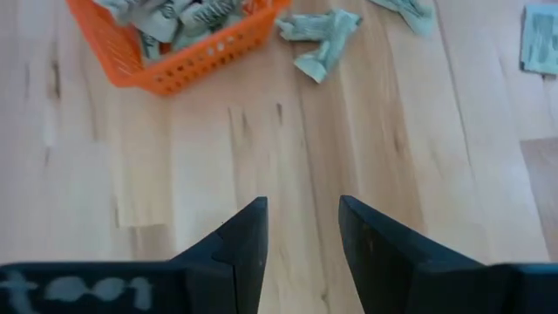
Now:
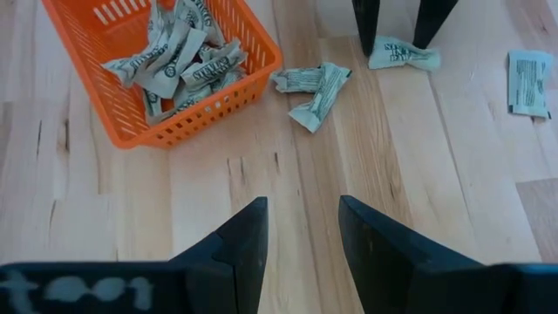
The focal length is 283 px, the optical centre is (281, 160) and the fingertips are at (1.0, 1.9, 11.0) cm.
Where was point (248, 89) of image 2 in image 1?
[253, 30]
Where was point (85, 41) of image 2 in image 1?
out of view
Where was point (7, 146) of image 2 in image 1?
out of view
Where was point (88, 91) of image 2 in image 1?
[79, 22]
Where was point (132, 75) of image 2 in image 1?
[127, 12]
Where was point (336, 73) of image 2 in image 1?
[346, 20]
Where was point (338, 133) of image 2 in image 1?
[345, 84]
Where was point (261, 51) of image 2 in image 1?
out of view
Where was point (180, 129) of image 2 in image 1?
[179, 72]
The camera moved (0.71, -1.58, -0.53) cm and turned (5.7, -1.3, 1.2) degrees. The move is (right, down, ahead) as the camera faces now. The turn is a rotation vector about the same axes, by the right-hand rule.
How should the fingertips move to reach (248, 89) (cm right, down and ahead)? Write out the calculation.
Same point in image 1: (253, 30)
Lens distortion: small
With the camera's turn undone = (253, 30) rotated by (-5.7, 1.3, -1.2) degrees = (258, 63)
Parallax in y = 63 − 89 = -26 px
Pixels from centre = 63 − 160 = -97 px
Depth = (focal length × move down − pixels from centre × move ahead) / parallax = (283 × (-1.58) − (-97) × (-0.53)) / (-26) = (-447.14 − 51.41) / (-26) = -498.55 / (-26) = 19.2 cm
Right of the camera = (x − centre x) × depth / focal length = (248 − 281) × 19.2 / 283 = -2.2 cm
Down from the camera = (y − centre y) × depth / focal length = (89 − 160) × 19.2 / 283 = -4.8 cm
From the fingertips = (right, down, depth) − fingertips = (-2.2, -4.8, 19.2) − (1.0, 1.9, 11.0) = (-3.2, -6.7, 8.2) cm
If I closed now, would that point be between the fingertips? no
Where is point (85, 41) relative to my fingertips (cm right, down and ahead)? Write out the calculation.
Same point in image 1: out of view, so can't triangulate
Depth ≈ 19.8 cm
Right of the camera ≈ -13.9 cm
Down from the camera ≈ -8.4 cm
From the fingertips = (right, down, depth) − fingertips = (-13.9, -8.4, 19.8) − (1.0, 1.9, 11.0) = (-14.9, -10.3, 8.8) cm
If I closed now, would that point be between the fingertips? no
